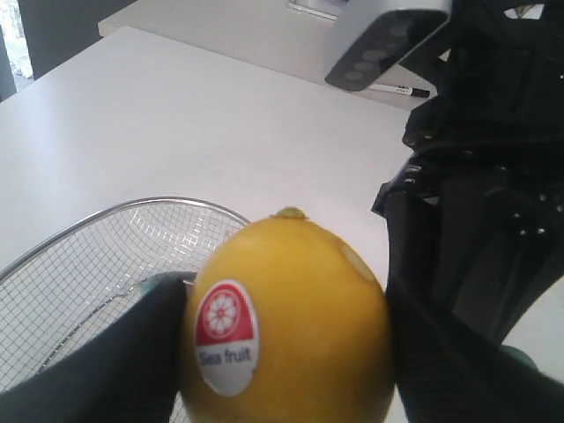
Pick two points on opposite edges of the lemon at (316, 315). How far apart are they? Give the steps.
Actual size ≈ 4.9 cm
Edge pixels: (184, 315), (388, 315)
Size in pixels = 388 - 184 = 204 px
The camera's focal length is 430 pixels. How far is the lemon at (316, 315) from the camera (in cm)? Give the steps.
Distance from the camera = focal length · actual size / size in pixels = 430 · 4.9 / 204 = 10.3 cm
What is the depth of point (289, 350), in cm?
9.3
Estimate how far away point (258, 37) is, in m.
0.897
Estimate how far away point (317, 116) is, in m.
0.692
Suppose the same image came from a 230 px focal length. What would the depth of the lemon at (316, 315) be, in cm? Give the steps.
Distance from the camera = focal length · actual size / size in pixels = 230 · 4.9 / 204 = 5.5 cm
